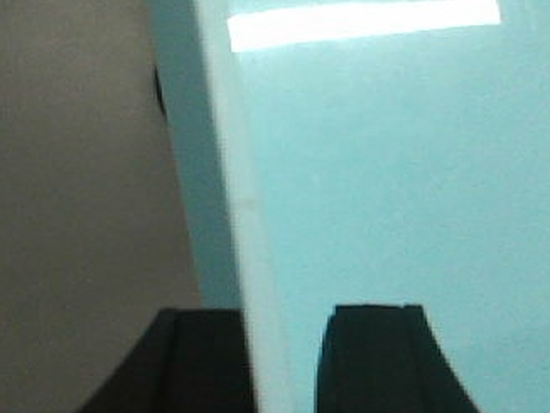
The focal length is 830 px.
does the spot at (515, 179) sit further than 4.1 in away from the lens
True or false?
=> True
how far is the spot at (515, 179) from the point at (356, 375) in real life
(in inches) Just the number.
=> 5.1
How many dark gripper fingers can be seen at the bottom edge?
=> There are two dark gripper fingers.
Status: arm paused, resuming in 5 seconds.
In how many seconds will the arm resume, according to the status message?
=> The arm will resume in 5 seconds.
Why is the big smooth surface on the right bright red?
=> It's light blue, not red.
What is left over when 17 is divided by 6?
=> The remainder is 5.
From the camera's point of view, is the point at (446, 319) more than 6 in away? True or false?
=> True
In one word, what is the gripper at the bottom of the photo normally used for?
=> Grasping
